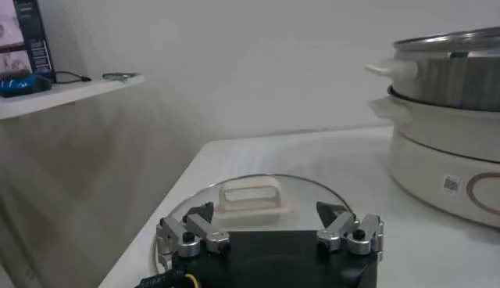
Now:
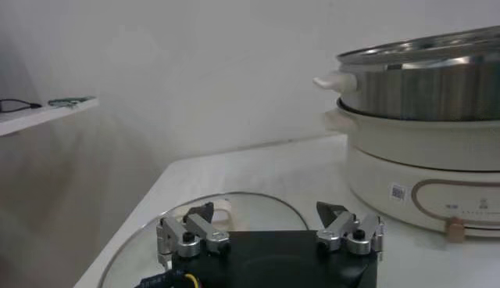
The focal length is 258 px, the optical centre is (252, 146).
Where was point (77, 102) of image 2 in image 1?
[128, 77]
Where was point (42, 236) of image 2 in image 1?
[82, 203]
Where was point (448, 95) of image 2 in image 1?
out of view
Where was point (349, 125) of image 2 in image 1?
[402, 113]
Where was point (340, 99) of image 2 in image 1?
[391, 87]
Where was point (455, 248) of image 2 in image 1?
out of view
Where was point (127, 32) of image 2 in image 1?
[174, 12]
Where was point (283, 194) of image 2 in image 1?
[322, 179]
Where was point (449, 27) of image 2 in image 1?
out of view
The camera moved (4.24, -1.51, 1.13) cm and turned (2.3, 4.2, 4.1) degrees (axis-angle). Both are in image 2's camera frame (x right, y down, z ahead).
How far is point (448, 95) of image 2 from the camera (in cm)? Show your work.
Match in image 1: out of view, so can't triangulate
Depth ~ 24.9 cm
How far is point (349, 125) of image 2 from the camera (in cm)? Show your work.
Match in image 1: (402, 113)
Lens distortion: small
Without the rotation = (402, 113) rotated by (-2.3, -4.2, -4.1) degrees = (375, 115)
Parallax in x = 375 - 349 = 26 px
Pixels from centre = 375 - 252 = 123 px
Depth = (focal length * move right - pixels from centre * move ahead) / parallax = (258 * 4.24 - 123 * 1.13) / 26 = (1093.92 - 138.99) / 26 = 954.93 / 26 = 36.7 cm
